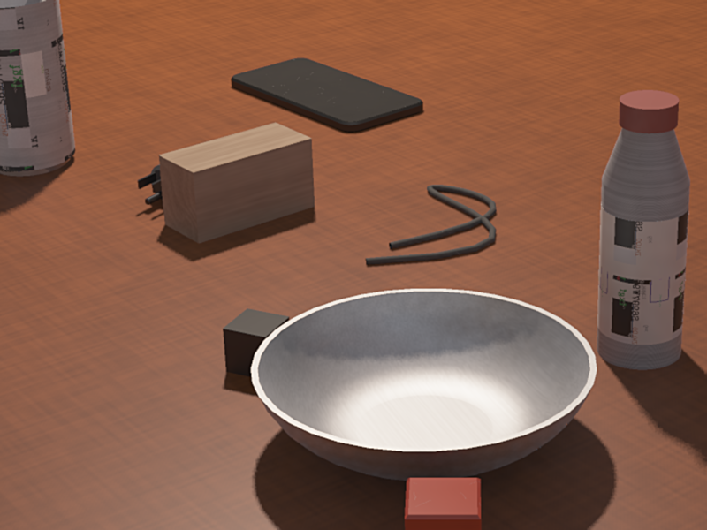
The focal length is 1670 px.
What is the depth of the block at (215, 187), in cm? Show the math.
True span ~ 10.2 cm
Edge pixels: (162, 203), (312, 161)
Apparent span = sqrt((312 - 162)**2 + (203 - 161)**2) = 156 px
Depth = focal length * true span / apparent span = 1670 * 10.2 / 156 = 109.2 cm
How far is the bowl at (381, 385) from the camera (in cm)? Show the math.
True span ~ 16.2 cm
Edge pixels: (257, 391), (594, 375)
Apparent span = sqrt((594 - 257)**2 + (391 - 375)**2) = 337 px
Depth = focal length * true span / apparent span = 1670 * 16.2 / 337 = 80.3 cm
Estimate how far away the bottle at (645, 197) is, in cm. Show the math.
True span ~ 14.9 cm
Edge pixels: (637, 369), (650, 90)
Apparent span = sqrt((650 - 637)**2 + (369 - 90)**2) = 279 px
Depth = focal length * true span / apparent span = 1670 * 14.9 / 279 = 89.2 cm
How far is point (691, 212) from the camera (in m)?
1.088
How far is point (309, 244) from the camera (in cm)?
106.2
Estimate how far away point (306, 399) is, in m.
0.850
